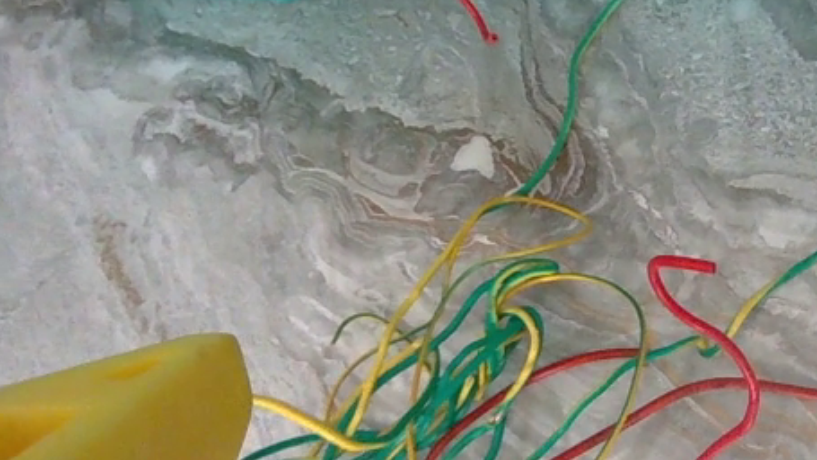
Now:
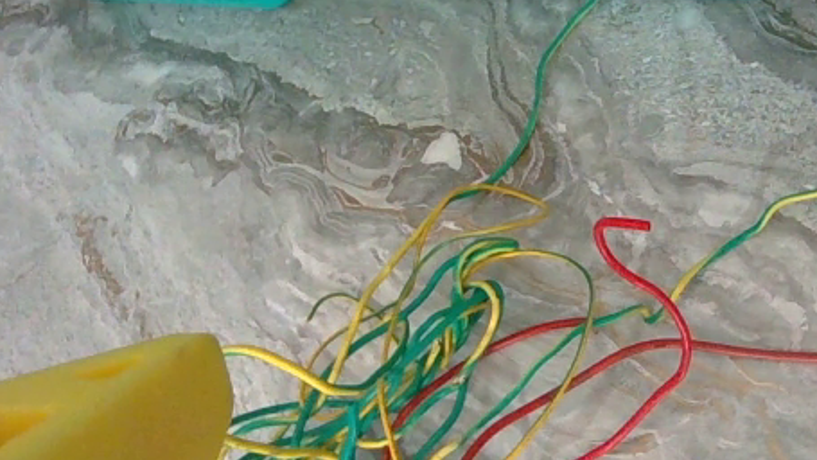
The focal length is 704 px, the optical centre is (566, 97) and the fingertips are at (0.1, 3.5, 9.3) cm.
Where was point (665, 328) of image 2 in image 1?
[724, 364]
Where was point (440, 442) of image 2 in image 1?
out of view
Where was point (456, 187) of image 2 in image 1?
[489, 198]
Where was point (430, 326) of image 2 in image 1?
[463, 359]
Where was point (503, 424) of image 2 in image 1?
out of view
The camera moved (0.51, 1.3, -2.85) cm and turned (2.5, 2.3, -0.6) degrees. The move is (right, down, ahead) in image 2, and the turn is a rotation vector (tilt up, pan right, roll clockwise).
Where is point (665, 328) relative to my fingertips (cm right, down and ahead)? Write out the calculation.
Match in image 1: (724, 364)
Lens distortion: small
Without the rotation = (724, 364) rotated by (-2.5, -2.3, 0.6) degrees = (694, 399)
Parallax in y = 399 - 328 = 71 px
Pixels from centre = 399 - 97 = 302 px
Depth = (focal length * move down - pixels from centre * move ahead) / parallax = (704 * 1.3 - 302 * (-2.85)) / 71 = (915.2 - (-860.7)) / 71 = 1775.9 / 71 = 25.0 cm
Right of the camera = (x - centre x) * depth / focal length = (665 - 566) * 25.0 / 704 = 3.5 cm
Down from the camera = (y - centre y) * depth / focal length = (328 - 97) * 25.0 / 704 = 8.2 cm
From the fingertips = (right, down, depth) - fingertips = (3.5, 8.2, 25.0) - (0.1, 3.5, 9.3) = (3.4, 4.7, 15.7) cm
Would closing now pinch that exact spot? no
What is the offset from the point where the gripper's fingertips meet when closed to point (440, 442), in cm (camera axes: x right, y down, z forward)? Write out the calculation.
Match in image 1: out of view, so can't triangulate
Depth by eye ≈ 26.3 cm
Right of the camera = (x - centre x) * depth / focal length = (440 - 566) * 26.3 / 704 = -4.7 cm
Down from the camera = (y - centre y) * depth / focal length = (442 - 97) * 26.3 / 704 = 12.9 cm
From the fingertips = (right, down, depth) - fingertips = (-4.7, 12.9, 26.3) - (0.1, 3.5, 9.3) = (-4.8, 9.4, 17.0) cm
Would closing now pinch that exact spot? no
